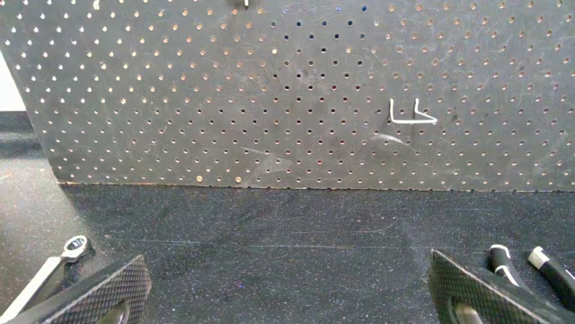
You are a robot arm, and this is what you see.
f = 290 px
[request] Moving forward 6.1 centimetres along where it's aimed, does the hand stay short of the wrench?
a) Yes b) No
[reply] a
[request] How far is the pegboard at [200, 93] from the end effector fingertips?
a) 28 centimetres b) 17 centimetres c) 46 centimetres d) 75 centimetres
[reply] a
[request] How much do the fingers need to go left or right to get in line with the wrench?
a) left 23 centimetres b) right 23 centimetres
[reply] a
